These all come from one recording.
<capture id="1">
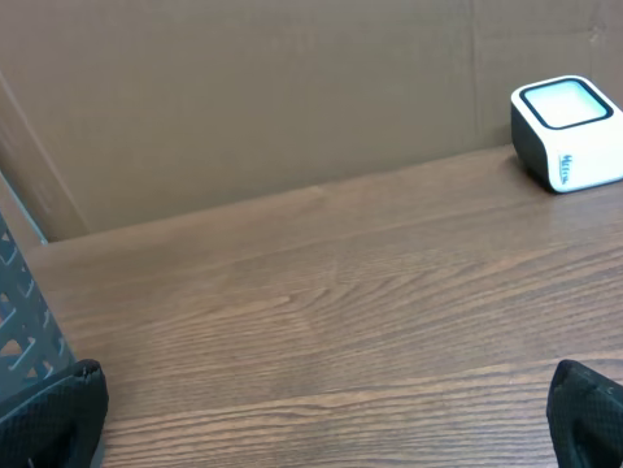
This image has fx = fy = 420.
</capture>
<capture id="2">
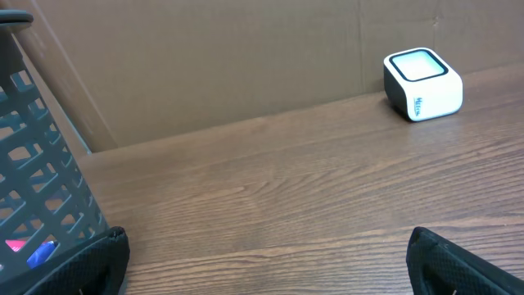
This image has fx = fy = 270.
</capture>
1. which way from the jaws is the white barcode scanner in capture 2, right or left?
right
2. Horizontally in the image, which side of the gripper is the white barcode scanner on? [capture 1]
right
